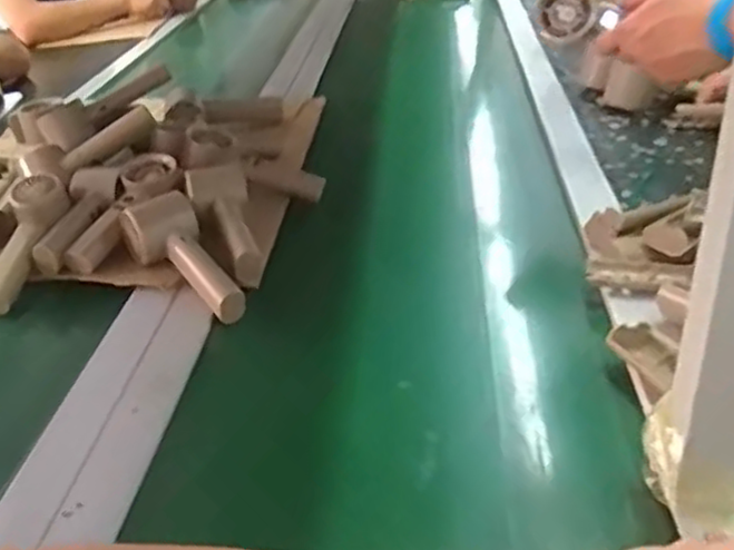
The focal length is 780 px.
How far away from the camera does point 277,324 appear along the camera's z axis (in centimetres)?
64.6

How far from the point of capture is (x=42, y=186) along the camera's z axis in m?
0.700

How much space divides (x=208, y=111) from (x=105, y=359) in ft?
1.614

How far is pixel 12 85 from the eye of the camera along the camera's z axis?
123.0cm

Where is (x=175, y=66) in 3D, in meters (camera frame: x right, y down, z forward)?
(-0.389, -0.428, 1.532)

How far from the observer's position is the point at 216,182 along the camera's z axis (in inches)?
29.15

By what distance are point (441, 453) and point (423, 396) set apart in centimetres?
6.2

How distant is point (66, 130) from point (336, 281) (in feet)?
1.131

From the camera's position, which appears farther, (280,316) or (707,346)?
(280,316)

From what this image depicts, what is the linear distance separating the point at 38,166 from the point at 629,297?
56.1cm

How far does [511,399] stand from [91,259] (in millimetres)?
371

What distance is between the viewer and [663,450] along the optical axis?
18.40 inches

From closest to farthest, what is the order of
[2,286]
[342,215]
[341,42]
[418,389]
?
[418,389], [2,286], [342,215], [341,42]

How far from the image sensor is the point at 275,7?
1.805 m

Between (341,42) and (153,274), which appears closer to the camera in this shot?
(153,274)

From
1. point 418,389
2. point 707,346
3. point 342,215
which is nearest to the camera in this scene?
point 707,346

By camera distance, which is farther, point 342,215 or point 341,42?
point 341,42

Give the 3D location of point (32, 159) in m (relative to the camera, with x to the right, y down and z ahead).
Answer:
(-0.348, -0.122, 0.759)

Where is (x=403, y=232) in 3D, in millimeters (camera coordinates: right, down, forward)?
(31, -43, 794)

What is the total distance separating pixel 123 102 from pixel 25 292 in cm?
26.0

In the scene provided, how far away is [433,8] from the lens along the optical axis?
1.682 metres

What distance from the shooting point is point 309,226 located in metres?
0.792

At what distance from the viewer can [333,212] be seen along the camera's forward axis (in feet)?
2.685
